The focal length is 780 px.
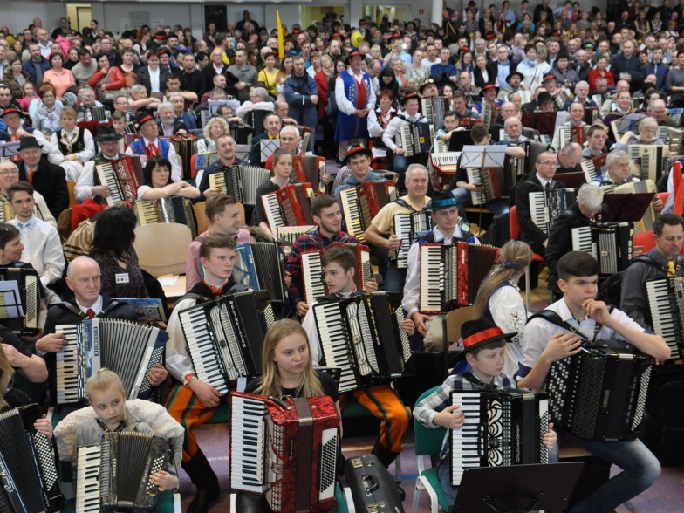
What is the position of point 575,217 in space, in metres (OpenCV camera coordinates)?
(2.02, -0.34, 6.75)

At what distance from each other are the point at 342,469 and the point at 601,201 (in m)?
3.57

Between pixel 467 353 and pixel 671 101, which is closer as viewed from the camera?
pixel 467 353

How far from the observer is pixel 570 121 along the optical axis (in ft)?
37.4

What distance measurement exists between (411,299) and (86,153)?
17.7 feet

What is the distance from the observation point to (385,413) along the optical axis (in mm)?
4655

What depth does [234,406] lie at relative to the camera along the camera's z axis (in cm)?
375

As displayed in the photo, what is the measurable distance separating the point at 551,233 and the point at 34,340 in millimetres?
4290

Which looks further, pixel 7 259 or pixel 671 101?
pixel 671 101

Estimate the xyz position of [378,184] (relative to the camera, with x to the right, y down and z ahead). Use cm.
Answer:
(36, -73, 788)

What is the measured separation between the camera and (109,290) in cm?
542

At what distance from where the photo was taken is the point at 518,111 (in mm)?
11797

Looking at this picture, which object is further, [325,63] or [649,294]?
[325,63]

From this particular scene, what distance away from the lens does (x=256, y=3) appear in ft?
75.2

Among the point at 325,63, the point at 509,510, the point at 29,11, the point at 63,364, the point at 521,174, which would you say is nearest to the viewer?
the point at 509,510

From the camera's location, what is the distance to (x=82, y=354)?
447 cm

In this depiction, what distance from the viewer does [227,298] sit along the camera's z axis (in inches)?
180

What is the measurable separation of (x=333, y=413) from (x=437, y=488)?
0.77 m

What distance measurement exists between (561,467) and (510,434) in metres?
0.32

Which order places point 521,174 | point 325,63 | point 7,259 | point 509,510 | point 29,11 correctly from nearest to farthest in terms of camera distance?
point 509,510 → point 7,259 → point 521,174 → point 325,63 → point 29,11

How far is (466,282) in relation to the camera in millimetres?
5830

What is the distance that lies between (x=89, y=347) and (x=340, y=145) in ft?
28.4

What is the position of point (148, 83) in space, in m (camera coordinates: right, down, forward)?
(-3.34, -2.99, 13.52)
